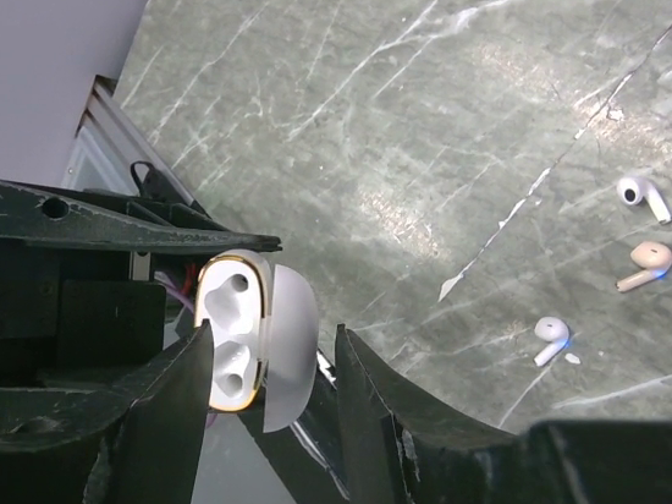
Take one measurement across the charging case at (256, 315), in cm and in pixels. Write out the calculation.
Actual size ≈ 4.6 cm
Endpoints: (251, 403), (260, 256)
Size in pixels = √((260 - 251)² + (403 - 256)²) = 147 px
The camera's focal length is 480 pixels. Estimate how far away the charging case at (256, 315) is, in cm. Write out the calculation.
Distance from the camera = focal length × actual size / size in pixels = 480 × 4.6 / 147 = 15.0 cm
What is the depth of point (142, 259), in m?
0.231
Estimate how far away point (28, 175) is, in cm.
68.0
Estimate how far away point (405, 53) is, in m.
0.354
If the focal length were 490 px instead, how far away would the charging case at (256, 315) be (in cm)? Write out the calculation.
Distance from the camera = focal length × actual size / size in pixels = 490 × 4.6 / 147 = 15.3 cm
